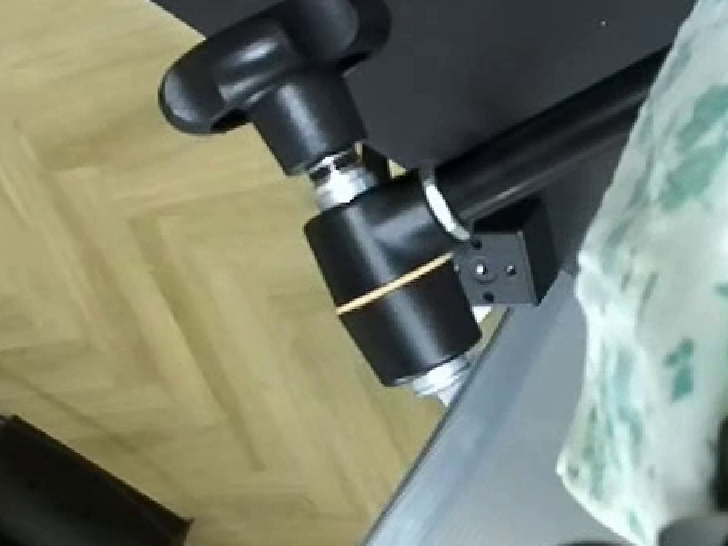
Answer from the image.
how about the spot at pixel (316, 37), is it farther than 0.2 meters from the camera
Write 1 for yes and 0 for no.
1
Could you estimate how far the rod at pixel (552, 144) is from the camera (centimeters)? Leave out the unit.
34.9
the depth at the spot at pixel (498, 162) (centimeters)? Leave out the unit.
35.4
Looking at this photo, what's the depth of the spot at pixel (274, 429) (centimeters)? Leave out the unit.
192.0
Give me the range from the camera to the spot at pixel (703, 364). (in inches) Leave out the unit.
6.4
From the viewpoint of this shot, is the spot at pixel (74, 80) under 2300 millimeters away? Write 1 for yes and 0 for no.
1
